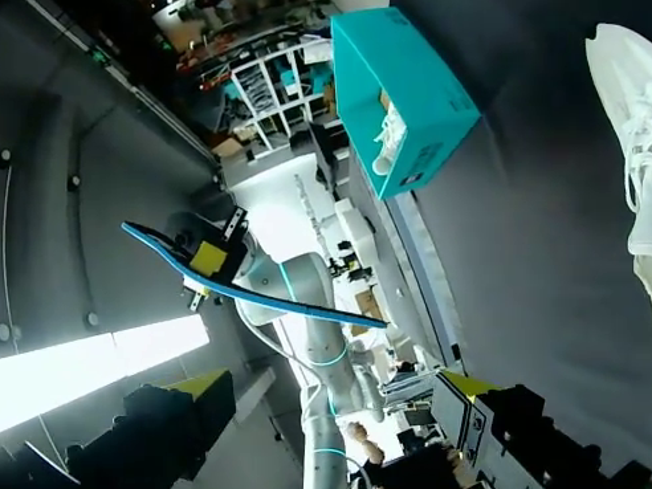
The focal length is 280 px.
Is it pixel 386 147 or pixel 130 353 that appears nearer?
pixel 386 147

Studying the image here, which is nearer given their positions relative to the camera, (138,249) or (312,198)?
(138,249)

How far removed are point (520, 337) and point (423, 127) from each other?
448 millimetres

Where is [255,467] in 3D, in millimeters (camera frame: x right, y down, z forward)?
(-1127, 3329, 3126)

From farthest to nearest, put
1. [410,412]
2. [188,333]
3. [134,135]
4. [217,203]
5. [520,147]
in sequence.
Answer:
[217,203] → [134,135] → [188,333] → [410,412] → [520,147]

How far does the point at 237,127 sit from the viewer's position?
12.339ft

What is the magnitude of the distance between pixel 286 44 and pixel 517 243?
11.169 ft

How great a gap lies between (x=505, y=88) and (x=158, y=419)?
17.53 inches

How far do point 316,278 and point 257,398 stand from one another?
409.7cm

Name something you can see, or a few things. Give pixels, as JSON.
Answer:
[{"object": "insole", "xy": [271, 301]}]

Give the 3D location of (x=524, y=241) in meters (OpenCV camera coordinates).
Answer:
(0.319, -0.013, 0.369)

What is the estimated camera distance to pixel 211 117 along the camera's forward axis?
3081 mm

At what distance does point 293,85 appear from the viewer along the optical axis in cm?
346.4

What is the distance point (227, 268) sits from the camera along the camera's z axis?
0.948ft

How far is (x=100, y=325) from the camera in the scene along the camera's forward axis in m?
1.943

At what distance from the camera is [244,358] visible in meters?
4.774

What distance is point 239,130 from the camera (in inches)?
166.82

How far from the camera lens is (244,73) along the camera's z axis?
278.9cm
